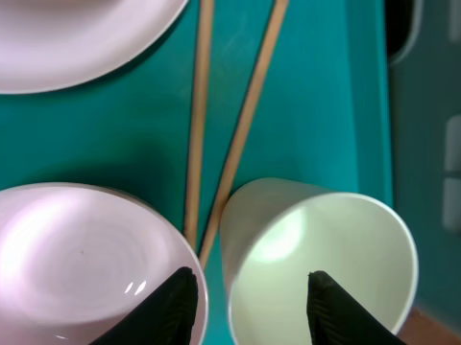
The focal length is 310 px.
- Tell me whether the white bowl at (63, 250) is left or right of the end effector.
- left
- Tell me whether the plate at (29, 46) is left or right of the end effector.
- left
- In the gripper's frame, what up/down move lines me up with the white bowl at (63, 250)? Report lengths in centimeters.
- 4.0 cm down
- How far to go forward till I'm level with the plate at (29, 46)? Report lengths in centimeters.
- approx. 8.7 cm
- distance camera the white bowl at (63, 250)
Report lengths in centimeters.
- approx. 16.9 cm
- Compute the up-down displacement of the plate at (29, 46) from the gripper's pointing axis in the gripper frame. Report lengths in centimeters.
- 6.2 cm up
